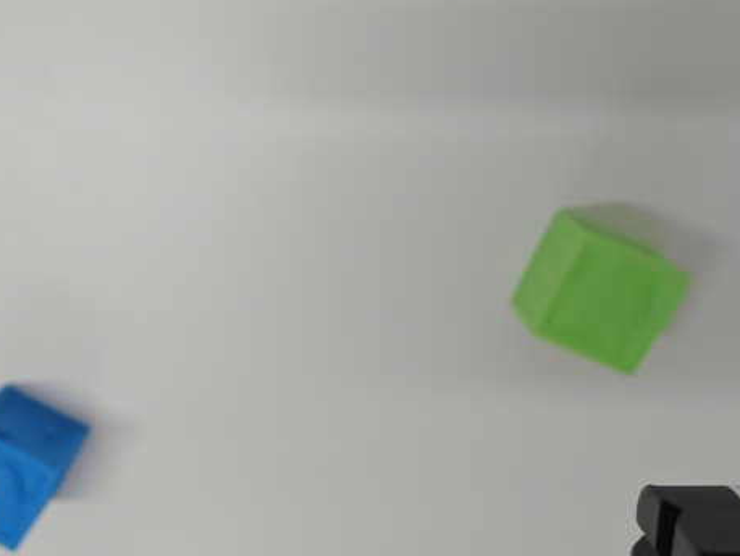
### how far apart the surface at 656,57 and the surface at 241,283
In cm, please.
23.8 centimeters.

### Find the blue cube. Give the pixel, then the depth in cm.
12,461, 40.6 centimeters

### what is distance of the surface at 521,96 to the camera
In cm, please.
41.6 centimeters.

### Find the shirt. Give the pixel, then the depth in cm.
I'd need a view that shows the shirt, and this one doesn't.

